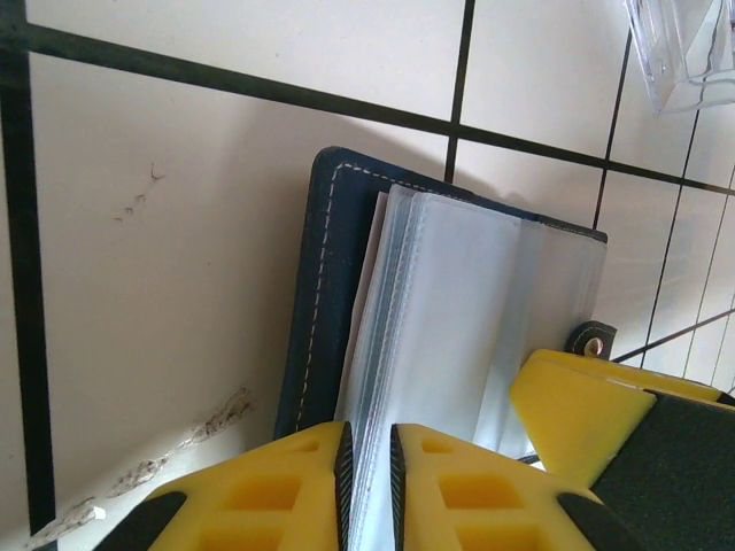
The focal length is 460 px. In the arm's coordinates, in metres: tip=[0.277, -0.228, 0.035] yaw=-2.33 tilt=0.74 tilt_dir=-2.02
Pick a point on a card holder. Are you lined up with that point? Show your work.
Card holder: pixel (459, 299)
Spot straight below the gripper: (326, 412)
Error right in the image ~ 0.046 m
Error up in the image ~ 0.019 m
Image right, in the arm's axes = (cos(yaw), sin(yaw)) = (cos(-2.33), sin(-2.33)) = (-0.688, -0.725)
Image up, in the arm's axes = (-sin(yaw), cos(yaw)) = (0.725, -0.688)
Move = error right * image right + error up * image up = 0.046 * (-0.688, -0.725) + 0.019 * (0.725, -0.688) = (-0.018, -0.046) m
Goal = tip + move = (0.277, -0.228) + (-0.018, -0.046) = (0.259, -0.274) m
Distance to move = sqrt((-0.018)**2 + (-0.046)**2) = 0.049 m
Lined up (within 0.02 m)? 0.049 >= 0.02, so no
